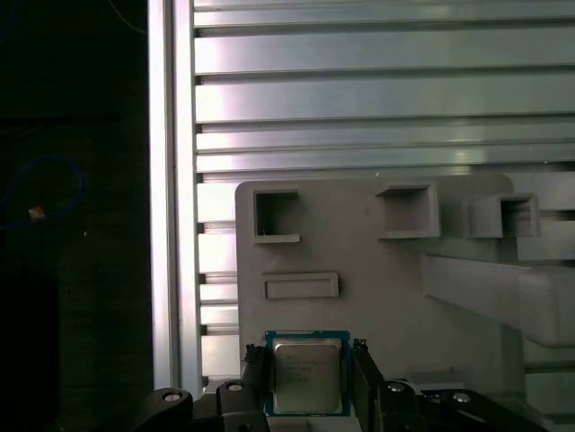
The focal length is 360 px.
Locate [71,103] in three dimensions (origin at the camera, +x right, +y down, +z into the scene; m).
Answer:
(-0.701, -0.380, 1.140)

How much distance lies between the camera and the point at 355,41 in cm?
28.8

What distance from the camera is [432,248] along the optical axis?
0.274m

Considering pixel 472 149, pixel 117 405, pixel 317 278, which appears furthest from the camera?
pixel 117 405

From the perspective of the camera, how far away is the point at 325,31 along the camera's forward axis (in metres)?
0.290

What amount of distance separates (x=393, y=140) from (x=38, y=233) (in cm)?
122.2

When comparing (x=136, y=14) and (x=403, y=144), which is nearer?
(x=403, y=144)

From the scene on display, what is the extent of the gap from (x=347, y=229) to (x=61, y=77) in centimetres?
126.0

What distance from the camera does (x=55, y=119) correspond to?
3.347 ft

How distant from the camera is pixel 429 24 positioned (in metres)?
0.290

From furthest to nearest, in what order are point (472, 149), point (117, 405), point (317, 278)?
1. point (117, 405)
2. point (472, 149)
3. point (317, 278)

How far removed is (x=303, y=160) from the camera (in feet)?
0.933

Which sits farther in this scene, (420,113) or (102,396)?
(102,396)

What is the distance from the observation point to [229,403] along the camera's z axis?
0.097m

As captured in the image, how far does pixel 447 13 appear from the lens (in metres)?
0.289

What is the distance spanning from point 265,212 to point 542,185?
0.734 ft

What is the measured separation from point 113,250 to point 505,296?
3.797 ft

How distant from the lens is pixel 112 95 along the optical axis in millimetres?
1139

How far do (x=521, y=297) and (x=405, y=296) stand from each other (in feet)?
0.420

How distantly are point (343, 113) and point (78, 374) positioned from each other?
121.1 cm

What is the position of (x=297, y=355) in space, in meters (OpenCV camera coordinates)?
(0.004, 0.057, 0.150)

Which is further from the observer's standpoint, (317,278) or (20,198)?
(20,198)

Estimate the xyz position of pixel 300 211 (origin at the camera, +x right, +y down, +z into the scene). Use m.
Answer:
(0.010, -0.006, 0.276)
